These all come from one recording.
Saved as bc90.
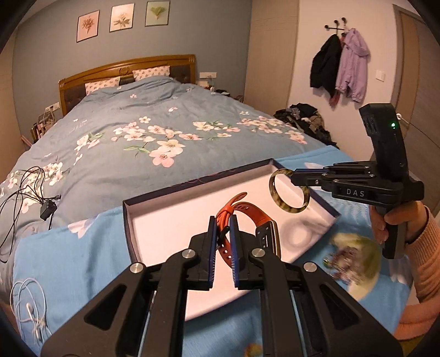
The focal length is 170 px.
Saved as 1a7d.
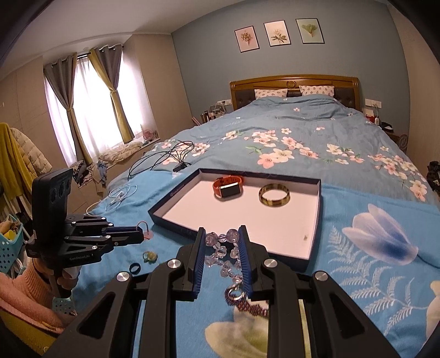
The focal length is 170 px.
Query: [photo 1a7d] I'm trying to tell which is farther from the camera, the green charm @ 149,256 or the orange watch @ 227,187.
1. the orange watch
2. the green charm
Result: 1.
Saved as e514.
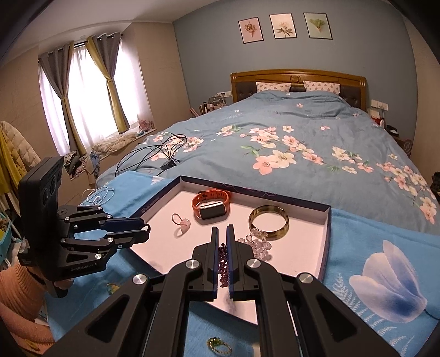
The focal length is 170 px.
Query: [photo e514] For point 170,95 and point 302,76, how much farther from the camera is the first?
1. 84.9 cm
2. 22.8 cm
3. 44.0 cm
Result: 1.
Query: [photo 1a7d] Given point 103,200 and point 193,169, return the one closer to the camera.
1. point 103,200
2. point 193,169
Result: 1.
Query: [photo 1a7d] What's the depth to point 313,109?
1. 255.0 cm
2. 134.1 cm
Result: 2.
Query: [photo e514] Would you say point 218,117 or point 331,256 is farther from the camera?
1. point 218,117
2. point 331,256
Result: 1.
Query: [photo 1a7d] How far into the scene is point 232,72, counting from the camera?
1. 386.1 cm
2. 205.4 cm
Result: 2.
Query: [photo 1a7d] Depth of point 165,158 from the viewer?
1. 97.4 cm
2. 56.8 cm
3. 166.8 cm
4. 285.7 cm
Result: 1.
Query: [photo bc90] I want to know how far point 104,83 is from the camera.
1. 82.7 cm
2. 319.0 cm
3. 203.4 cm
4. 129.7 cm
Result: 4.
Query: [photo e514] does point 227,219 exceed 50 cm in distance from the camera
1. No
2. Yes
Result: 1.
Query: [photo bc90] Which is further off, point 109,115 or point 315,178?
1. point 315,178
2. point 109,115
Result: 2.
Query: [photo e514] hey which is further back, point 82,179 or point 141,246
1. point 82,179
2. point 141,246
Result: 1.
